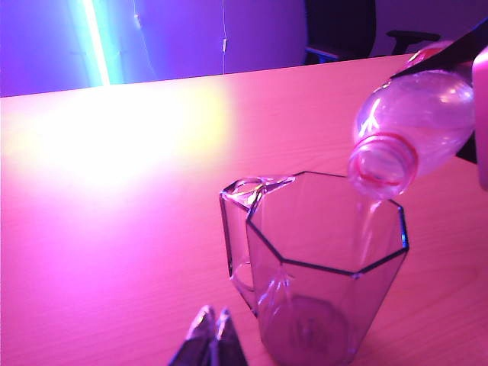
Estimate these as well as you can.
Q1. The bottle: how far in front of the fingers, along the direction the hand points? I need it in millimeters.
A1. 109

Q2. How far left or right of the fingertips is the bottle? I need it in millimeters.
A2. right 92

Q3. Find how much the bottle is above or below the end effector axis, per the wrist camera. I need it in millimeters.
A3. up 18

